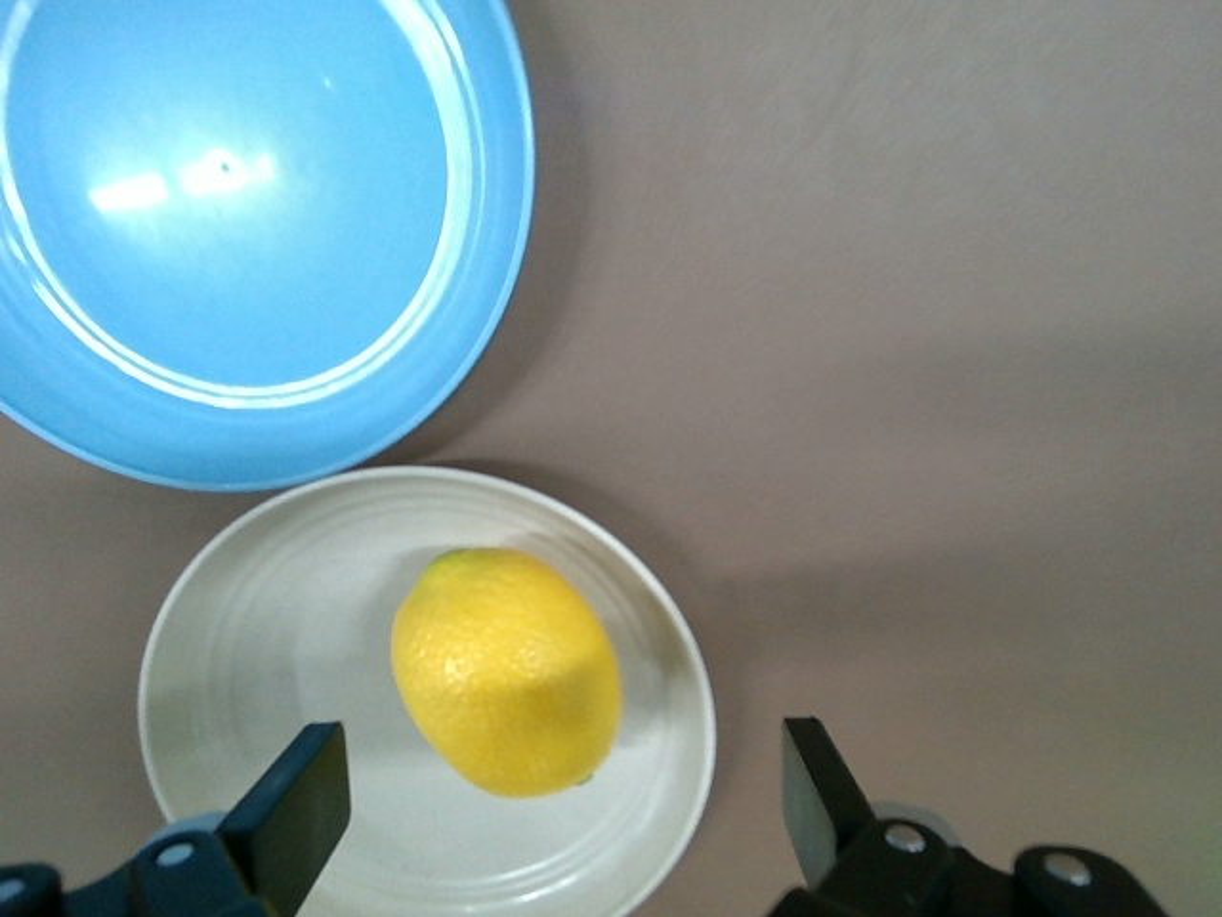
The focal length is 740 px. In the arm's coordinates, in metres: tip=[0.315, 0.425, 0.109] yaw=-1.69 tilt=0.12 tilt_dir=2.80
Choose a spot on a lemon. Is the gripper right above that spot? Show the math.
Lemon: at (503, 654)
Spot straight below the gripper: (585, 592)
Gap right in the picture: about -0.023 m
Gap up in the picture: about -0.009 m
Picture right, in the arm's axes = (cos(yaw), sin(yaw)) = (cos(-1.69), sin(-1.69)) = (-0.119, -0.993)
Picture up, in the arm's axes = (-sin(yaw), cos(yaw)) = (0.993, -0.119)
Move = gap right * picture right + gap up * picture up = -0.023 * (-0.119, -0.993) + (-0.009) * (0.993, -0.119) = (-0.006, 0.024) m
New position = tip + move = (0.315, 0.425) + (-0.006, 0.024) = (0.309, 0.449) m
Distance to move = sqrt((-0.006)^2 + 0.024^2) = 0.025 m
Lined up (within 0.02 m)? 0.025 >= 0.02, so no
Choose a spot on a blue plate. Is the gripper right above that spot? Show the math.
Blue plate: at (264, 209)
Spot straight below the gripper: (585, 592)
Gap right in the picture: about -0.098 m
Gap up in the picture: about 0.120 m
Picture right, in the arm's axes = (cos(yaw), sin(yaw)) = (cos(-1.69), sin(-1.69)) = (-0.119, -0.993)
Picture up, in the arm's axes = (-sin(yaw), cos(yaw)) = (0.993, -0.119)
Move = gap right * picture right + gap up * picture up = -0.098 * (-0.119, -0.993) + 0.120 * (0.993, -0.119) = (0.131, 0.083) m
New position = tip + move = (0.315, 0.425) + (0.131, 0.083) = (0.446, 0.508) m
Distance to move = sqrt(0.131^2 + 0.083^2) = 0.155 m
Lined up (within 0.02 m)? 0.155 >= 0.02, so no
